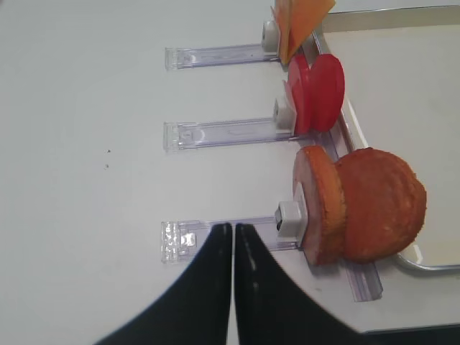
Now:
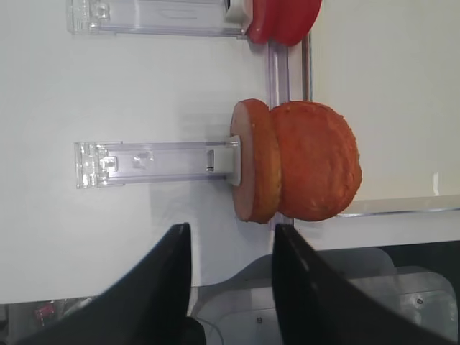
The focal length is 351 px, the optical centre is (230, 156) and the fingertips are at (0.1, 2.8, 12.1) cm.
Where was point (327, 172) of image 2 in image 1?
[389, 193]
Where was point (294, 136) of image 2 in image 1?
[351, 180]
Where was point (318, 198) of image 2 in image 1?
[389, 220]
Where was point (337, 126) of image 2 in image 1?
[384, 154]
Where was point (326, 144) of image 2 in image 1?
[380, 171]
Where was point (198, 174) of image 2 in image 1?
[269, 243]
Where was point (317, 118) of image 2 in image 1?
[366, 156]
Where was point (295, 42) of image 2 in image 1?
[333, 119]
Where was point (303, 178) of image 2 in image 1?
[369, 210]
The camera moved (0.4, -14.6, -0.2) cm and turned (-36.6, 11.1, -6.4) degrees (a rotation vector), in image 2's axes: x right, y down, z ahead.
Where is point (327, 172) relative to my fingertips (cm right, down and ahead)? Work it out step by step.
In image 1: (389, 193)
Lens distortion: small
With the camera's turn undone = (389, 193) rotated by (36.6, -11.1, 6.4) degrees = (334, -29)
Shift in y = -29 − 172 = -201 px
Pixels from centre = -29 − 156 = -185 px
Depth = (focal length × move down − pixels from centre × move ahead) / shift = (351 × (-14.6) − (-185) × (-0.2)) / (-201) = (-5124.6 − 37) / (-201) = -5161.6 / (-201) = 25.7 cm
Right of the camera = (x − centre x) × depth / focal length = (327 − 230) × 25.7 / 351 = 7.1 cm
Down from the camera = (y − centre y) × depth / focal length = (172 − 156) × 25.7 / 351 = 1.2 cm
From the fingertips = (right, down, depth) − fingertips = (7.1, 1.2, 25.7) − (0.1, 2.8, 12.1) = (7.0, -1.6, 13.6) cm
Between the fingers? no
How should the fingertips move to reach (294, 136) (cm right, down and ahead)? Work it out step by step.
In image 1: (351, 180)
Lens distortion: small
With the camera's turn undone = (351, 180) rotated by (36.6, -11.1, 6.4) degrees = (300, -52)
Shift in y = -52 − 136 = -188 px
Pixels from centre = -52 − 156 = -208 px
Depth = (focal length × move down − pixels from centre × move ahead) / shift = (351 × (-14.6) − (-208) × (-0.2)) / (-188) = (-5124.6 − 41.6) / (-188) = -5166.2 / (-188) = 27.5 cm
Right of the camera = (x − centre x) × depth / focal length = (294 − 230) × 27.5 / 351 = 5.0 cm
Down from the camera = (y − centre y) × depth / focal length = (136 − 156) × 27.5 / 351 = -1.6 cm
From the fingertips = (right, down, depth) − fingertips = (5.0, -1.6, 27.5) − (0.1, 2.8, 12.1) = (4.9, -4.4, 15.4) cm
Between the fingers? no
